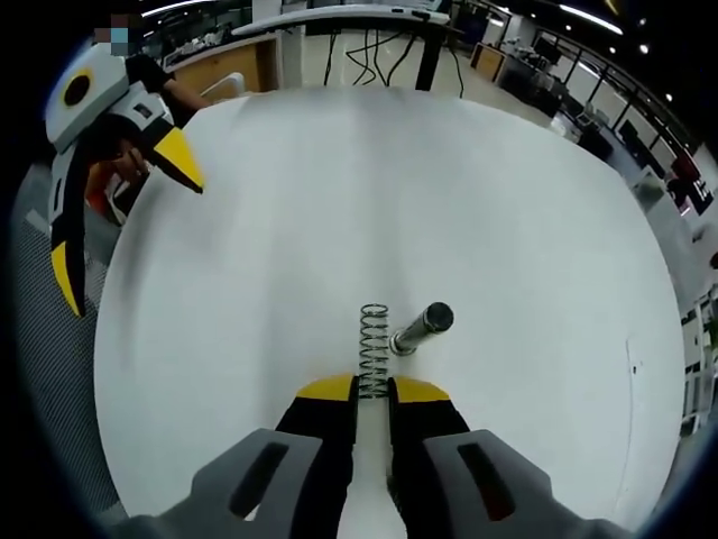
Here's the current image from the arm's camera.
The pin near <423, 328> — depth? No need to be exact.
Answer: 87 millimetres
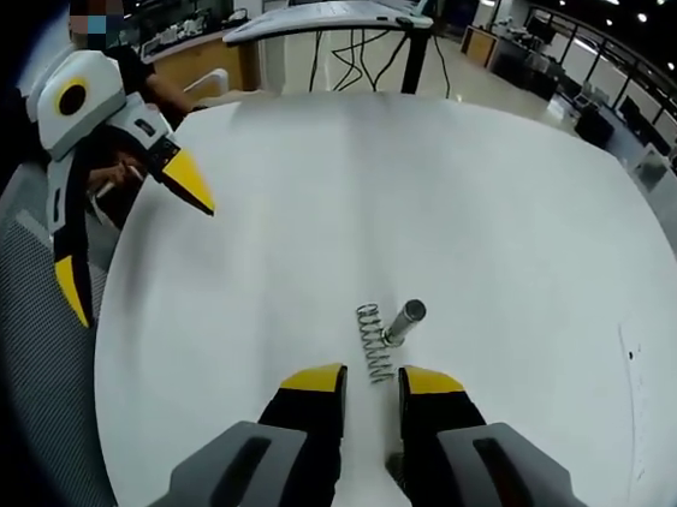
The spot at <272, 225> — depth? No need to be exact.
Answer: 214 millimetres
